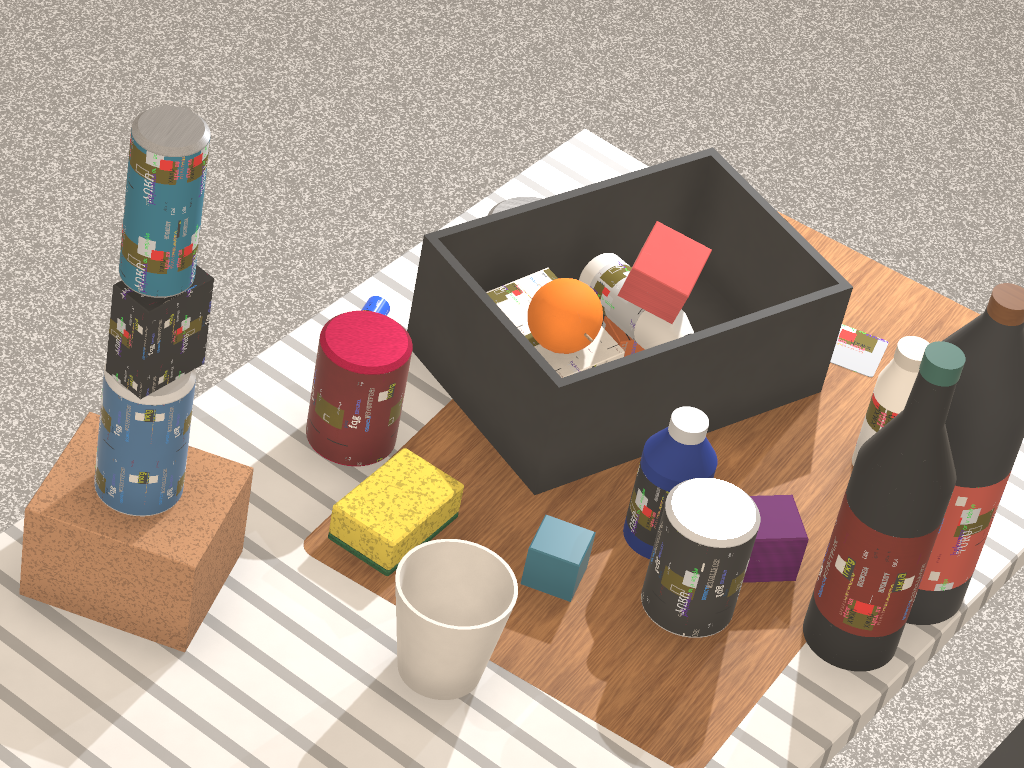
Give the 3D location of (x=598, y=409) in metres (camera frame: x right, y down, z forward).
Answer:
(0.069, 0.020, 2.402)

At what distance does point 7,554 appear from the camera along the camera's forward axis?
90.34 inches

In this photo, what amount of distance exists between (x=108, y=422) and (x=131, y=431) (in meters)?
0.021

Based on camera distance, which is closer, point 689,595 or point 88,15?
point 689,595

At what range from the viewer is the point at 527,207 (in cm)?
251.0

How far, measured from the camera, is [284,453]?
2.422m

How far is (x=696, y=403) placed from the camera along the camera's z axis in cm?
247.9

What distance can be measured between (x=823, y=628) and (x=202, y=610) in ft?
1.576

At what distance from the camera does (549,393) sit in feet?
7.762

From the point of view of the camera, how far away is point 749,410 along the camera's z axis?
8.310 ft

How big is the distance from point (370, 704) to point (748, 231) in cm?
59.5

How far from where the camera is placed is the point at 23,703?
2.189 metres

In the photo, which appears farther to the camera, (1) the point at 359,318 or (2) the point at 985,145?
(2) the point at 985,145

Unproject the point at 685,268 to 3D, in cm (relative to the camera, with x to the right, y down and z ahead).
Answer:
(14.2, -9.5, 246.2)

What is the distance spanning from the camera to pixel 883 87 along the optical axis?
14.826 ft

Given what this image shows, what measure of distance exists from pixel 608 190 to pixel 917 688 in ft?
4.123
